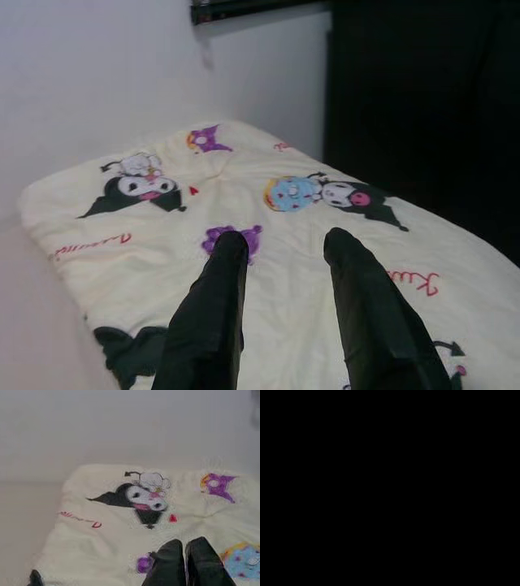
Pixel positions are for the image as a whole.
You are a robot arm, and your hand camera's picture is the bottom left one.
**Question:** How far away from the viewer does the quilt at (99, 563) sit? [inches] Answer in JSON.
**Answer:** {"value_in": 24}

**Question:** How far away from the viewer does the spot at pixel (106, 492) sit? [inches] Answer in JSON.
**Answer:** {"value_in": 34}

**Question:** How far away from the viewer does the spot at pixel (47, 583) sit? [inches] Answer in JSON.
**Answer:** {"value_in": 22}

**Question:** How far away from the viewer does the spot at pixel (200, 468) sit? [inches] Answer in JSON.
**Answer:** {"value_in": 38}

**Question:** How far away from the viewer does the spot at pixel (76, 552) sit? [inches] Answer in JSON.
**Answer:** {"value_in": 25}

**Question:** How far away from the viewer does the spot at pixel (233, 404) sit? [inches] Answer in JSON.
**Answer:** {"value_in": 35}

